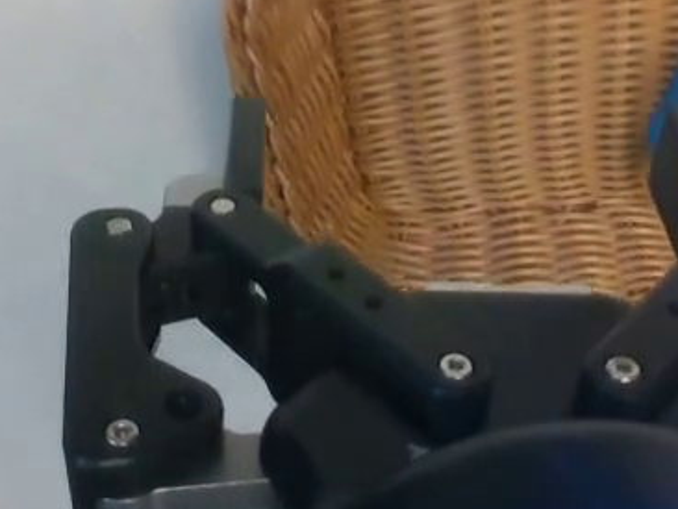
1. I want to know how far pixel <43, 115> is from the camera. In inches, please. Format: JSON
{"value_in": 19.3}
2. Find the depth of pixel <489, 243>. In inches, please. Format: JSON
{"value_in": 19.5}
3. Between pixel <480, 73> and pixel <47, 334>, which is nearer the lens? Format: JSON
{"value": "pixel <480, 73>"}
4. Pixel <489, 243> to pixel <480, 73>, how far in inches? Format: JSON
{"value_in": 3.2}
